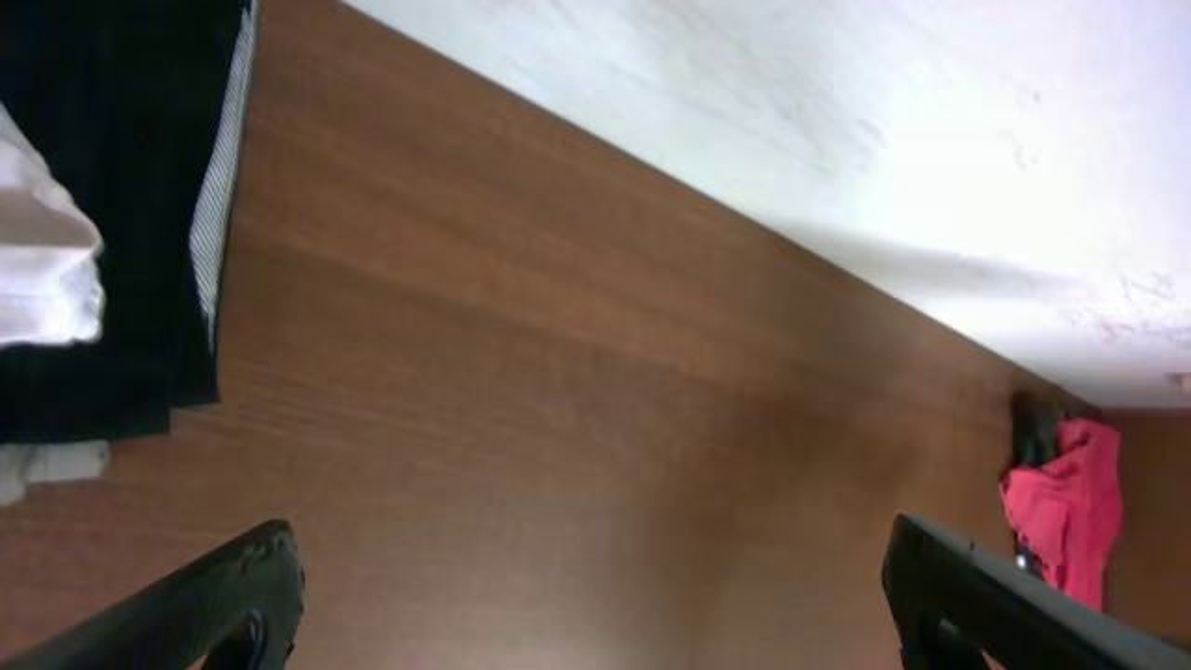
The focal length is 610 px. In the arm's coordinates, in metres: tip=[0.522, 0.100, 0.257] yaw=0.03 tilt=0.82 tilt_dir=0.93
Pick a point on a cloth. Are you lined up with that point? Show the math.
Cloth: pixel (51, 291)
Spot straight below the gripper: (311, 461)
Offset right in the picture ≈ -0.100 m
Offset up in the picture ≈ 0.064 m
Picture right, in the arm's axes = (cos(yaw), sin(yaw)) = (cos(0.03), sin(0.03)) = (1.000, 0.030)
Picture up, in the arm's axes = (-sin(yaw), cos(yaw)) = (-0.030, 1.000)
Move = offset right × picture right + offset up × picture up = -0.100 × (1.000, 0.030) + 0.064 × (-0.030, 1.000) = (-0.102, 0.061) m
Goal = tip + move = (0.522, 0.100) + (-0.102, 0.061) = (0.420, 0.161) m
Distance to move = √((-0.102)² + 0.061²) = 0.119 m
Lined up (within 0.02 m)? 0.119 ≥ 0.02, so no
